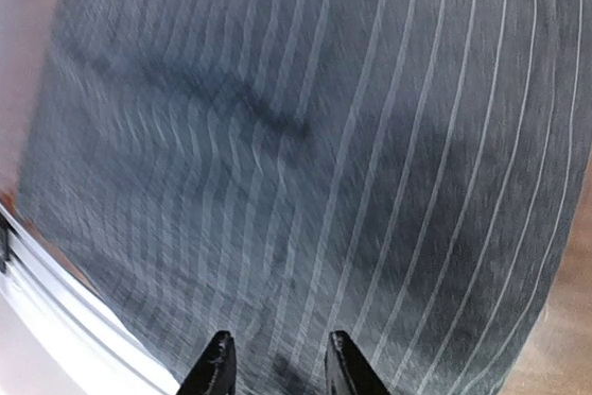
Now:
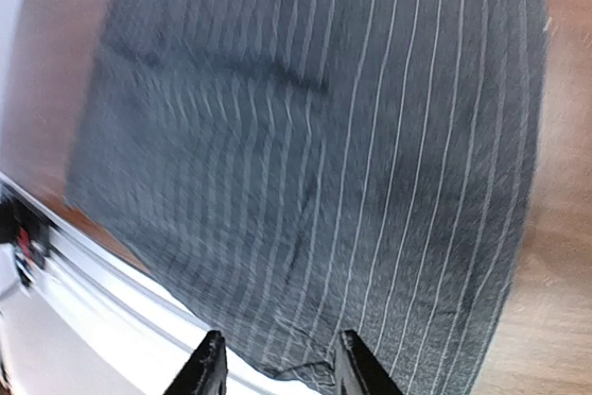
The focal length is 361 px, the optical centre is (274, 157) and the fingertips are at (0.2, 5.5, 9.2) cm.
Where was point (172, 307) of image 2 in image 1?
[131, 340]
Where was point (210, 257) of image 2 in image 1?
[167, 302]
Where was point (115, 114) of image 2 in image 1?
[64, 124]
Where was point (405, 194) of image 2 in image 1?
[395, 280]
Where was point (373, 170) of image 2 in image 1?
[359, 246]
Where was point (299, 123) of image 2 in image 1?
[270, 174]
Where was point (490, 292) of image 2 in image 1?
[481, 391]
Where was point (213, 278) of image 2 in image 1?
[171, 325]
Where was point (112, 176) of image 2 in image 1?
[63, 195]
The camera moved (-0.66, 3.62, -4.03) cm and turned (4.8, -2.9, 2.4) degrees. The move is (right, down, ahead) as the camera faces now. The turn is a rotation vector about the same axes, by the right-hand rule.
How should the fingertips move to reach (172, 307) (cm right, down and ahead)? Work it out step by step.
Same point in image 1: (131, 340)
Lens distortion: too large to triangulate
Depth ≈ 25.1 cm
Right of the camera ≈ -7.8 cm
Down from the camera ≈ 11.4 cm
From the fingertips = (right, down, depth) - fingertips = (-7.8, 11.4, 25.1) - (0.2, 5.5, 9.2) = (-8.0, 5.9, 15.9) cm
Between the fingers? no
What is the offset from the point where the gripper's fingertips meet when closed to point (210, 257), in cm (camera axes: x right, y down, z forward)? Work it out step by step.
Same point in image 1: (167, 302)
Lens distortion: too large to triangulate
Depth ≈ 22.1 cm
Right of the camera ≈ -4.1 cm
Down from the camera ≈ 6.4 cm
From the fingertips = (right, down, depth) - fingertips = (-4.1, 6.4, 22.1) - (0.2, 5.5, 9.2) = (-4.3, 0.9, 12.9) cm
Between the fingers? no
